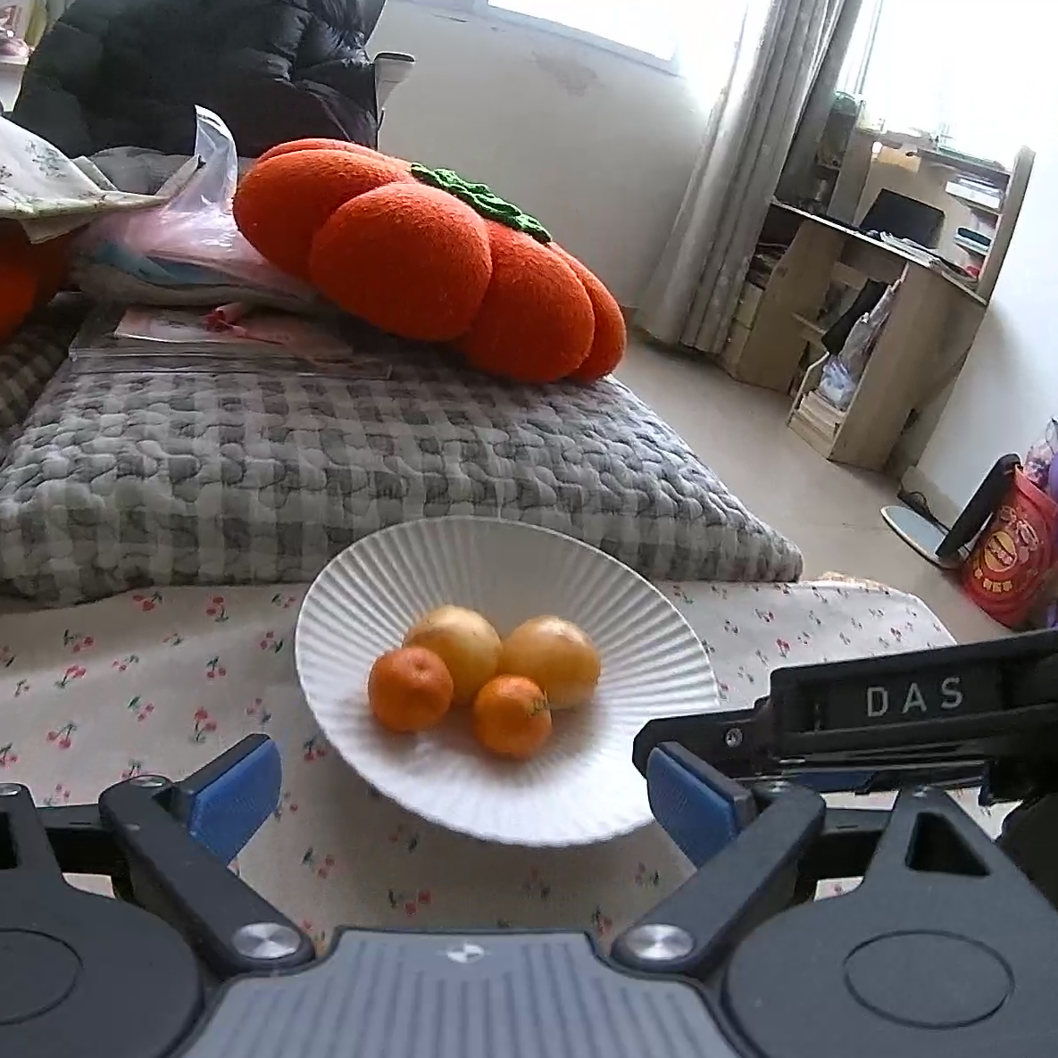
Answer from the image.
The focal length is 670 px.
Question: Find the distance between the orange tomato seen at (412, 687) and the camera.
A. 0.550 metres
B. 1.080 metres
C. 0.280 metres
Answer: C.

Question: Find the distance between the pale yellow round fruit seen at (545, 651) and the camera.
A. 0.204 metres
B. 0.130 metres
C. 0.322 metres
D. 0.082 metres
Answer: C.

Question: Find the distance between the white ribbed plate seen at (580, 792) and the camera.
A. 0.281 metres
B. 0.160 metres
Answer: A.

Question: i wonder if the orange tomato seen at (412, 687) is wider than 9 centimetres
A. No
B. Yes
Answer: A.

